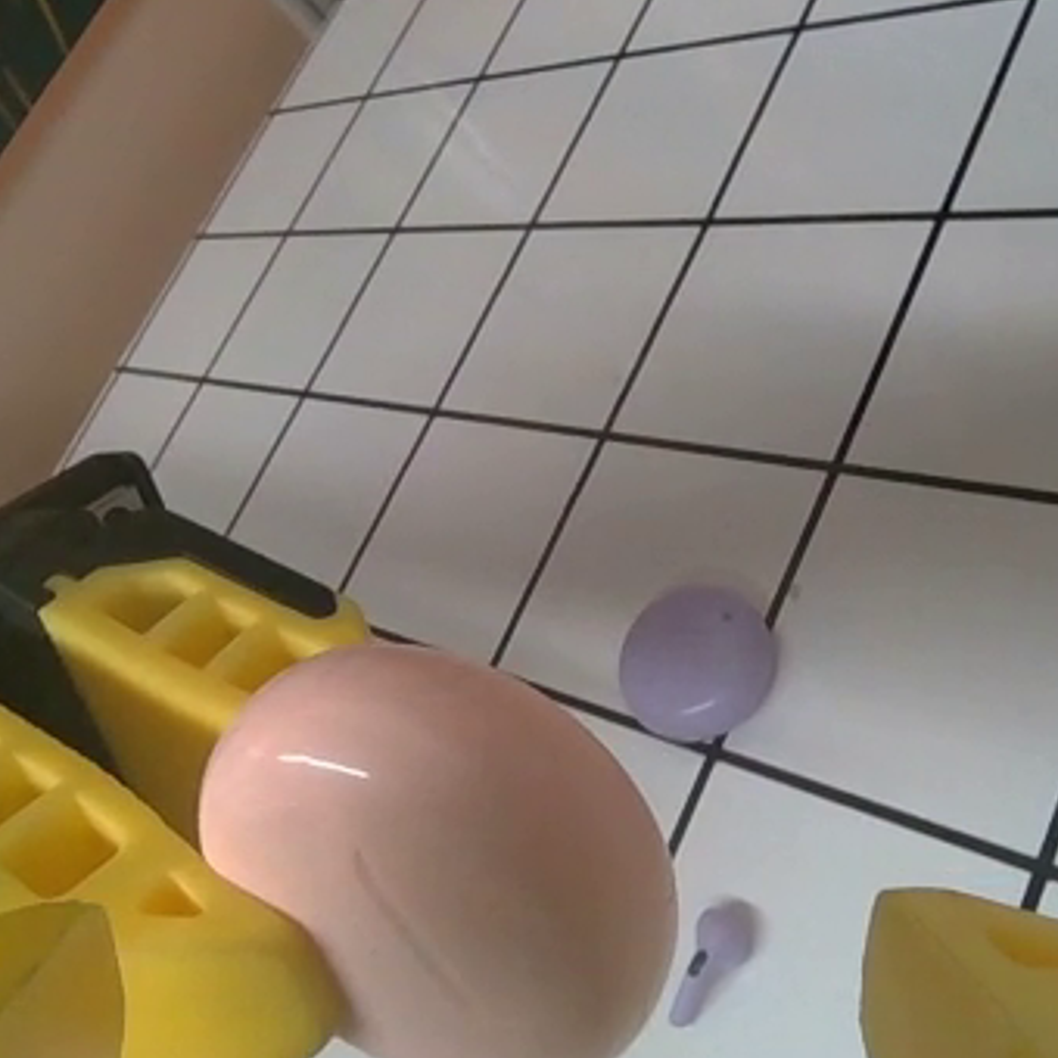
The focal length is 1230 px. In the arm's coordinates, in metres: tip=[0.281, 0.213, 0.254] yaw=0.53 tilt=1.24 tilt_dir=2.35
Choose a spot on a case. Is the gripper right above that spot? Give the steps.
Case: pixel (437, 869)
Where the gripper would land: below the image
Offset right in the image ≈ -0.010 m
Offset up in the image ≈ 0.011 m
Image right, in the arm's axes = (cos(yaw), sin(yaw)) = (cos(0.53), sin(0.53)) = (0.863, 0.506)
Image up, in the arm's axes = (-sin(yaw), cos(yaw)) = (-0.506, 0.863)
Move = offset right * image right + offset up * image up = -0.010 * (0.863, 0.506) + 0.011 * (-0.506, 0.863) = (-0.014, 0.004) m
New position = tip + move = (0.281, 0.213) + (-0.014, 0.004) = (0.267, 0.217) m
Length of the move = sqrt((-0.014)^2 + 0.004^2) = 0.015 m
Lined up (within 0.02 m)? 0.015 < 0.02, so yes
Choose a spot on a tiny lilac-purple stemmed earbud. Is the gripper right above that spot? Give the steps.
Tiny lilac-purple stemmed earbud: pixel (714, 959)
Where the gripper would land: below the image
Offset right in the image ≈ -0.094 m
Offset up in the image ≈ 0.089 m
Image right, in the arm's axes = (cos(yaw), sin(yaw)) = (cos(0.53), sin(0.53)) = (0.863, 0.506)
Image up, in the arm's axes = (-sin(yaw), cos(yaw)) = (-0.506, 0.863)
Move = offset right * image right + offset up * image up = -0.094 * (0.863, 0.506) + 0.089 * (-0.506, 0.863) = (-0.126, 0.029) m
New position = tip + move = (0.281, 0.213) + (-0.126, 0.029) = (0.155, 0.242) m
Length of the move = sqrt((-0.126)^2 + 0.029^2) = 0.129 m
Lined up (within 0.02 m)? 0.129 >= 0.02, so no
